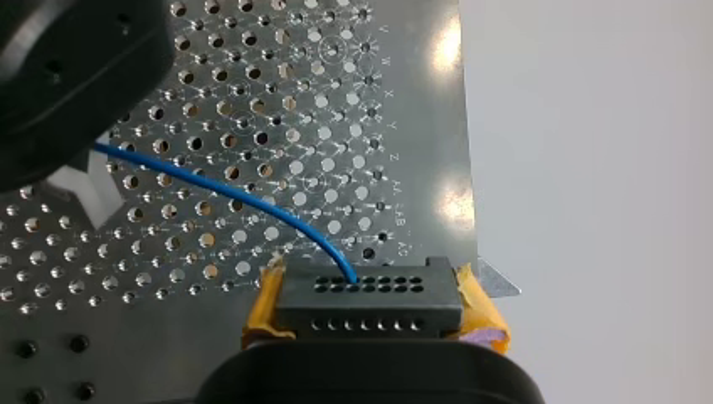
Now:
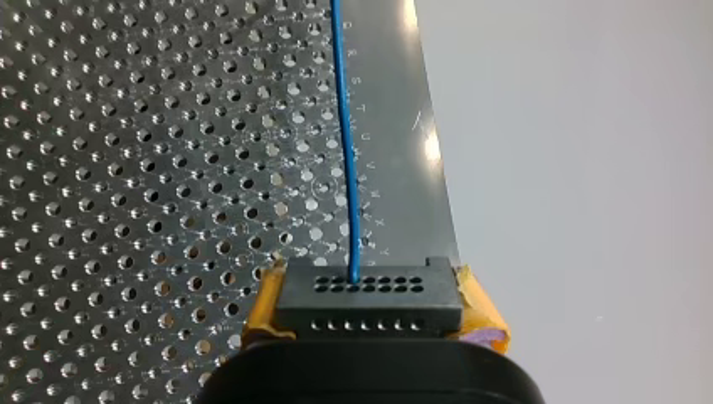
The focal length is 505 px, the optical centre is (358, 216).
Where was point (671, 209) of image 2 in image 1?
[691, 102]
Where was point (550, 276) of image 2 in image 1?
[558, 163]
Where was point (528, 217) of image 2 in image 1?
[543, 100]
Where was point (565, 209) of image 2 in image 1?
[583, 94]
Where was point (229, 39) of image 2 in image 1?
out of view
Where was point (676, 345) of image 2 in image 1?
[673, 240]
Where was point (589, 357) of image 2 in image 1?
[585, 245]
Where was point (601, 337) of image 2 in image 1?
[600, 227]
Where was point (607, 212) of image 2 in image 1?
[626, 101]
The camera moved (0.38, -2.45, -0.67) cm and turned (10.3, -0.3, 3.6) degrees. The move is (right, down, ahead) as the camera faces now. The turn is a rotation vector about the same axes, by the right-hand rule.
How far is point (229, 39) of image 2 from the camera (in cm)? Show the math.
Same point in image 1: out of view, so can't triangulate
Estimated depth ≈ 34.5 cm
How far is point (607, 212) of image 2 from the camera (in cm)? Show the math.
Same point in image 1: (626, 101)
Lens distortion: small
Without the rotation = (626, 101) rotated by (-10.3, 0.3, -3.6) degrees = (617, 177)
Disparity in y = 177 - 212 = -35 px
Pixels from centre = 177 - 216 = -39 px
Depth = (focal length × move down - pixels from centre × move ahead) / disparity = (505 × (-2.45) - (-39) × (-0.67)) / (-35) = (-1237.25 - 26.13) / (-35) = -1263.38 / (-35) = 36.1 cm
